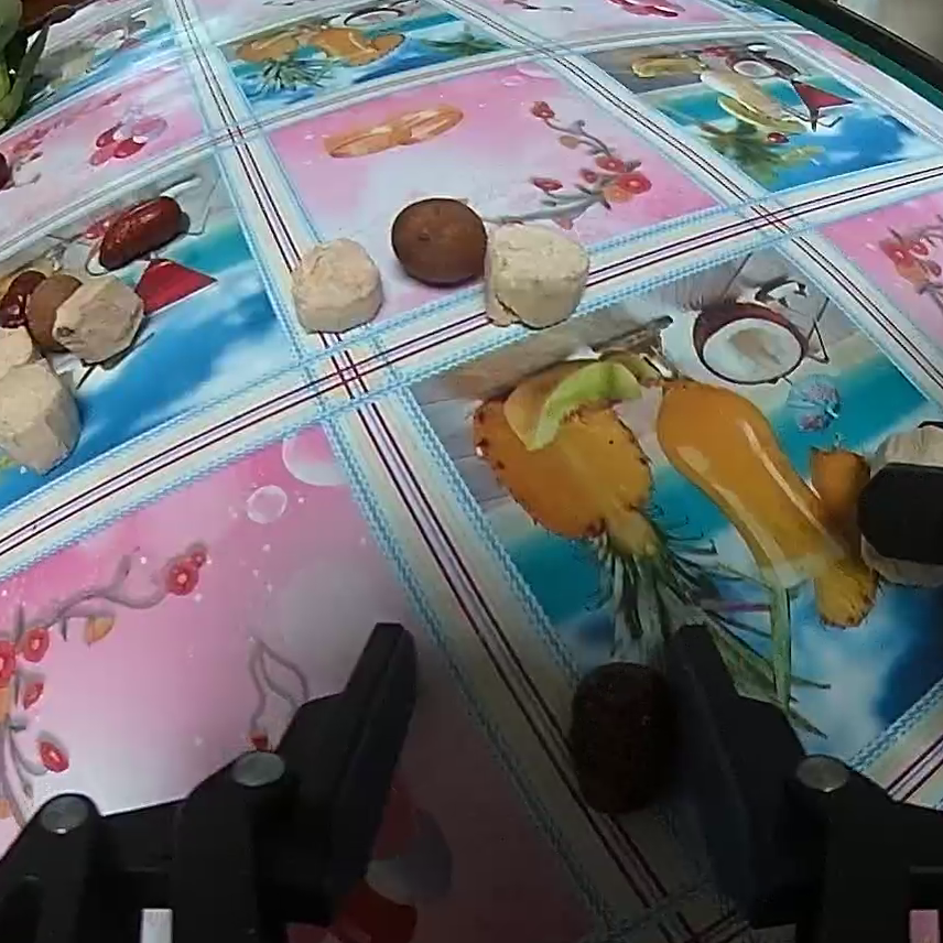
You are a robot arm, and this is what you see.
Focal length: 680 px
Is the small round brown fruit @ x=436, y=238's width under 2 in? (yes/no) -> yes
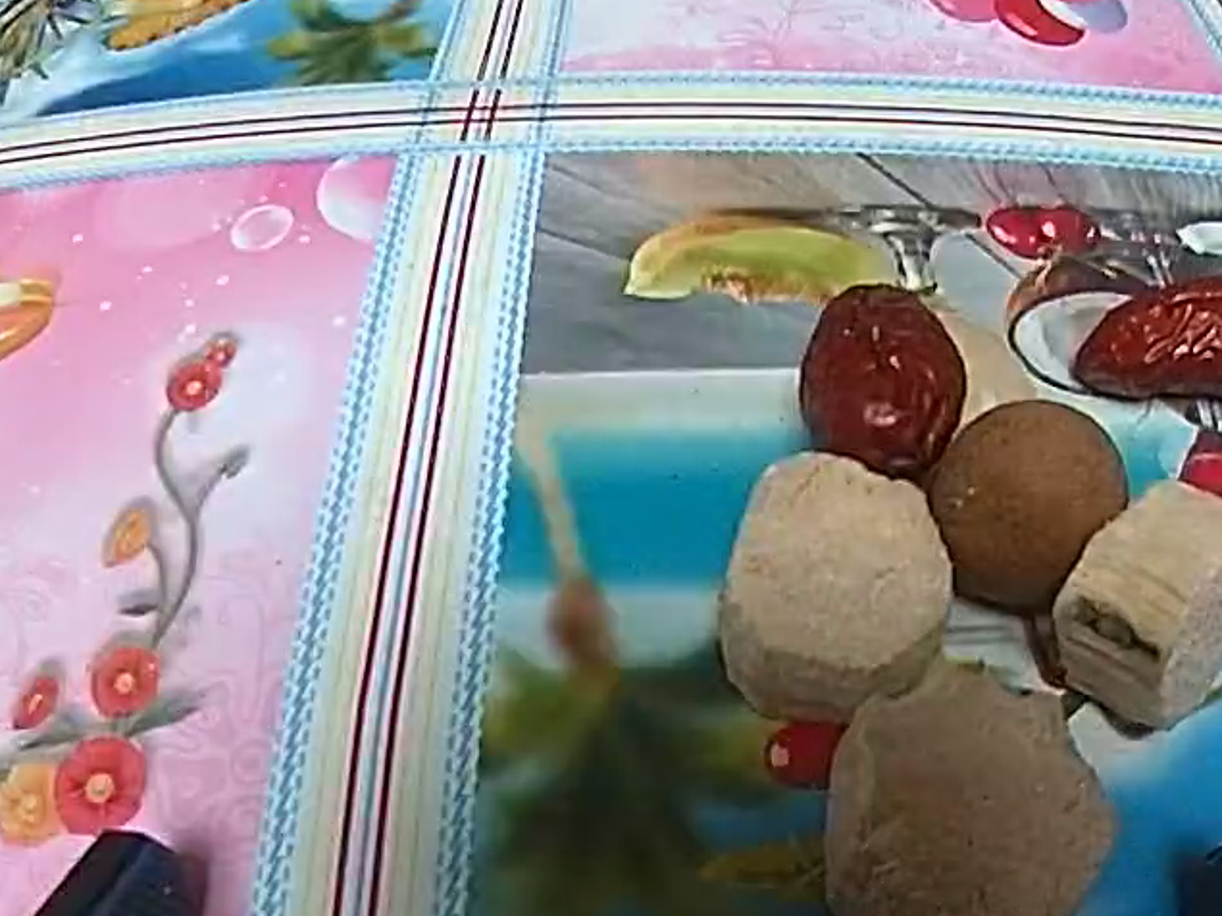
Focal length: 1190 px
Is the brown round fruit @ x=1024, y=485's width under 1.3 in? (yes/no) -> yes
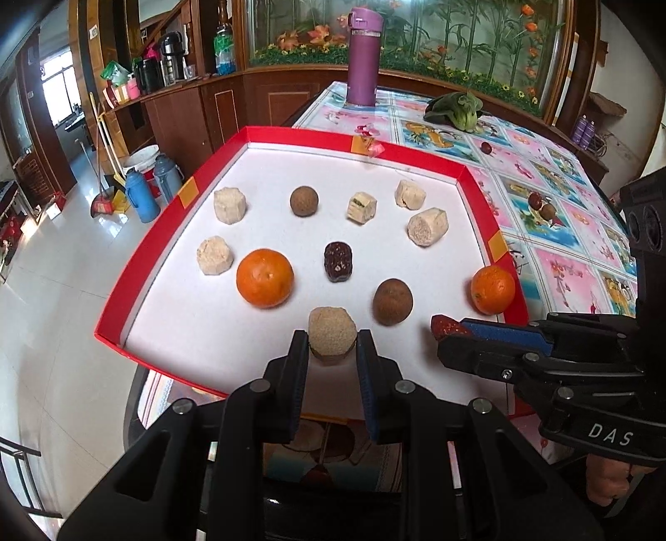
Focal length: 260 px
Is the orange @ x=264, y=276's width under 3 in? (yes/no) -> yes
